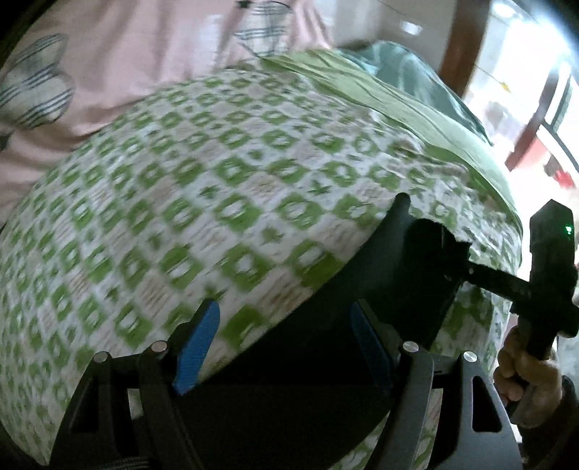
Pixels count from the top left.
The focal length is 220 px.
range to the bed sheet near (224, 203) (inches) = 9.2
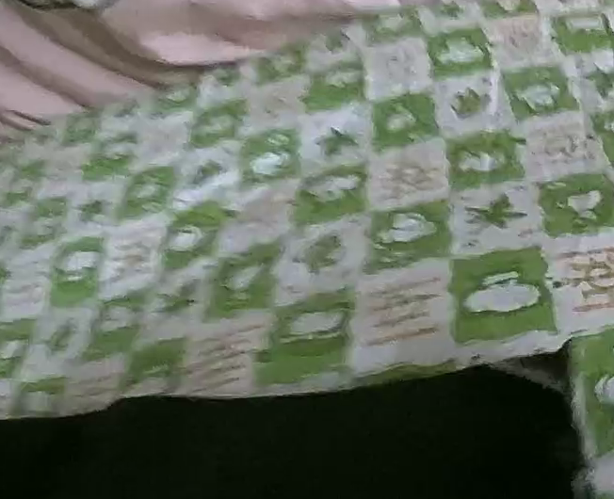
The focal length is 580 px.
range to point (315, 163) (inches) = 13.1
